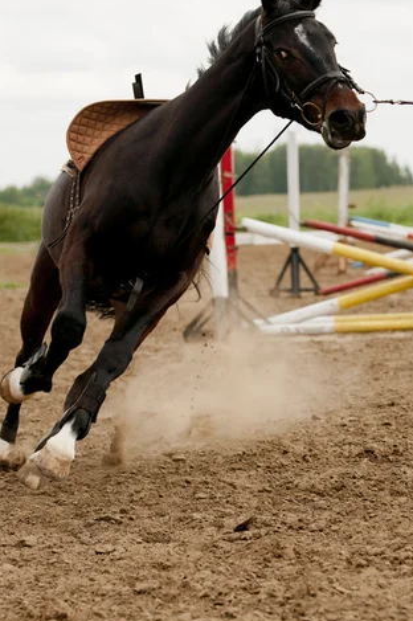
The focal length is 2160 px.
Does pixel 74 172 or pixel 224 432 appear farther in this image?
pixel 224 432

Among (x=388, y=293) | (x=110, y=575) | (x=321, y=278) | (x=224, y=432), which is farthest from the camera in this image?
(x=321, y=278)

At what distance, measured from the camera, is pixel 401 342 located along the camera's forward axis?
1880cm

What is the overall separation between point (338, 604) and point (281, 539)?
149cm

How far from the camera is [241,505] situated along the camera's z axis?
347 inches

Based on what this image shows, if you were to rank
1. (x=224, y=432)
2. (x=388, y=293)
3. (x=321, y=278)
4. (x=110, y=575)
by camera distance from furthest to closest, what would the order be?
(x=321, y=278), (x=388, y=293), (x=224, y=432), (x=110, y=575)

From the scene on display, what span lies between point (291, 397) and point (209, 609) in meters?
7.83

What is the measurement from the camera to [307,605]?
20.3 ft

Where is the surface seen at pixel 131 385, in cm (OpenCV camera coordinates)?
(-53, 53, 1526)

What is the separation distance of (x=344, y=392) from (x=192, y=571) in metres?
7.36

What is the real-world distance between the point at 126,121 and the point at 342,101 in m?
2.15

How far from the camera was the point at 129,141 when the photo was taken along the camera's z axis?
9661mm

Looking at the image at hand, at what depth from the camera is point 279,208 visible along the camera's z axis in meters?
66.4

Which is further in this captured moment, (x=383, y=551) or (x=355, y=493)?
(x=355, y=493)

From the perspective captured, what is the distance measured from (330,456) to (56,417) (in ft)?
11.4

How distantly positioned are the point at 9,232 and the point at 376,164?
17460 mm

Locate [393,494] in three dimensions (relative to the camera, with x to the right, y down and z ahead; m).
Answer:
(0.78, 0.76, 8.97)

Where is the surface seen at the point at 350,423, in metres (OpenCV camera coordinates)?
(0.80, 0.63, 12.04)

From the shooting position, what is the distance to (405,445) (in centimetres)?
1069

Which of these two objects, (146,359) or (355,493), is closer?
(355,493)

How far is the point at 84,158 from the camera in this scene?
9.95m

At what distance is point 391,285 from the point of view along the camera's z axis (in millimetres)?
15430

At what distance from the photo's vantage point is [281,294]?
28057 mm
